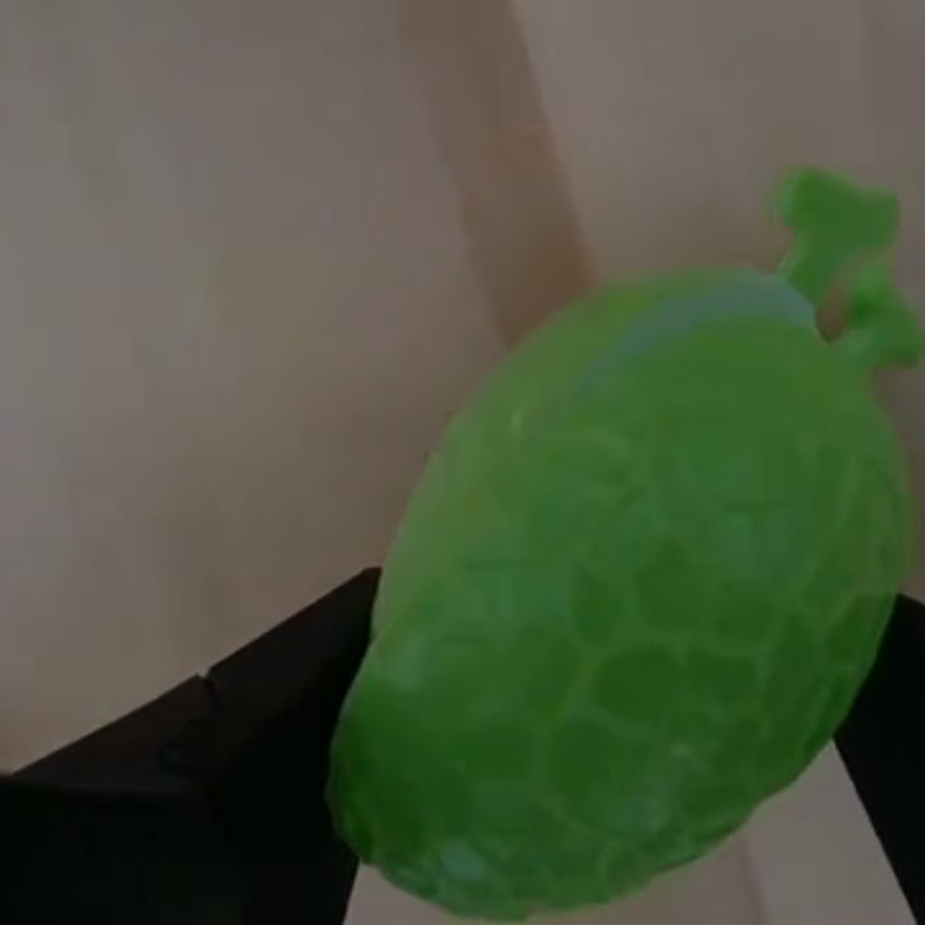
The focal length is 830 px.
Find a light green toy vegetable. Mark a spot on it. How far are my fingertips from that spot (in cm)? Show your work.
Where the fingertips would meet: pixel (609, 616), depth: about 11.0 cm
Light green toy vegetable: pixel (648, 563), depth: about 7.1 cm
Ahead = object depth - fingertip depth = 7.1 - 11.0 = -3.9 cm
Right of the fingertips: about 0.0 cm
Down from the fingertips: about -1.1 cm
Distance = sqrt(ahead^2 + right^2 + down^2) = sqrt((-3.9)^2 + 0.0^2 + (-1.1)^2) = 4.1 cm
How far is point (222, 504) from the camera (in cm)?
12.2
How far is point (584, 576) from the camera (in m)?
0.071
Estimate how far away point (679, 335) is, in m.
0.079
